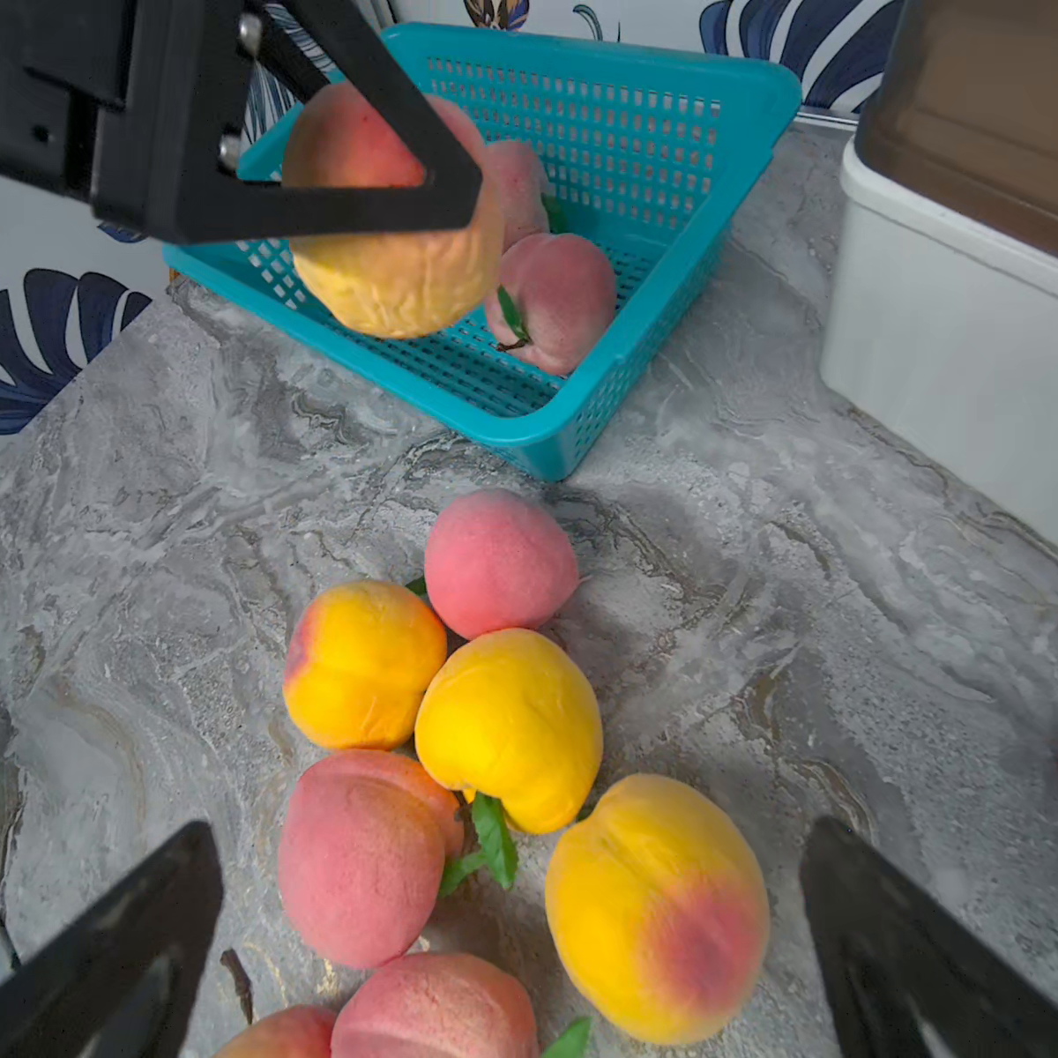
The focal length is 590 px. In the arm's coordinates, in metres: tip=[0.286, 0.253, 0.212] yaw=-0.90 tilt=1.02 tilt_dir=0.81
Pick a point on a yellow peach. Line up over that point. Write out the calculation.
Yellow peach: at (658, 907)
Going straight down, the gripper lands at: (606, 878)
Gap right in the picture: about 0.017 m
Gap up in the picture: about -0.008 m
Picture right, in the arm's axes = (cos(yaw), sin(yaw)) = (cos(-0.90), sin(-0.90)) = (0.622, -0.783)
Picture up, in the arm's axes = (-sin(yaw), cos(yaw)) = (0.783, 0.622)
Move = gap right * picture right + gap up * picture up = 0.017 * (0.622, -0.783) + (-0.008) * (0.783, 0.622) = (0.004, -0.018) m
New position = tip + move = (0.286, 0.253) + (0.004, -0.018) = (0.290, 0.235) m
Distance to move = sqrt(0.004^2 + (-0.018)^2) = 0.018 m
Lined up to begin with (within 0.02 m)? 0.018 < 0.02, so yes
